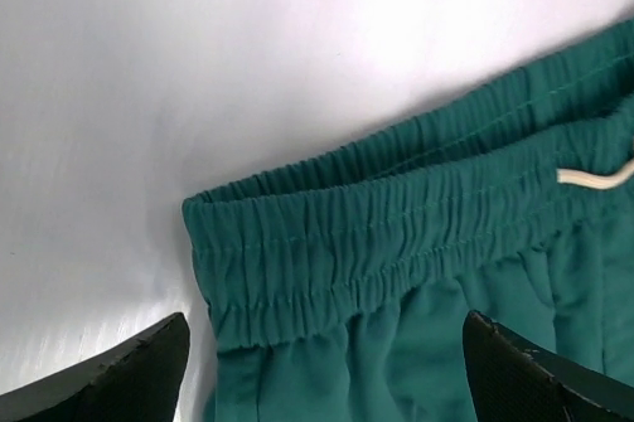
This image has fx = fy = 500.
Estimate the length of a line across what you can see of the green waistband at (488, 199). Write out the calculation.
Real size ≈ 6.1 cm
Edges: (449, 104), (510, 252)
Size in pixels = √((510 - 449)² + (252 - 104)²) = 160 px
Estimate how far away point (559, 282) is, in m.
0.21
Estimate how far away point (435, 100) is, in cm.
18.8
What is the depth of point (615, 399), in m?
0.08
